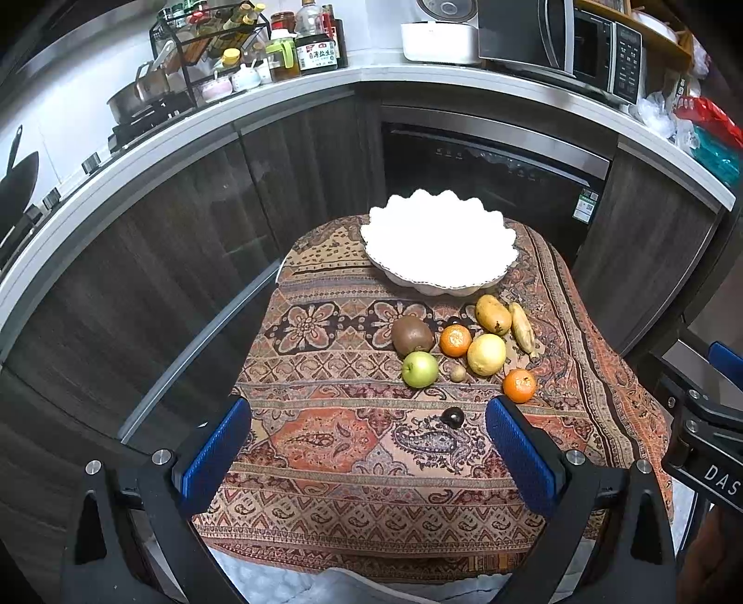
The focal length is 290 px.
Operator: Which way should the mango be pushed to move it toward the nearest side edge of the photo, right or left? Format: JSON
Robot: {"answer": "right"}
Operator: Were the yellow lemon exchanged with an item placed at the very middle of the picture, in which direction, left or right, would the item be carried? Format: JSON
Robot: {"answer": "right"}
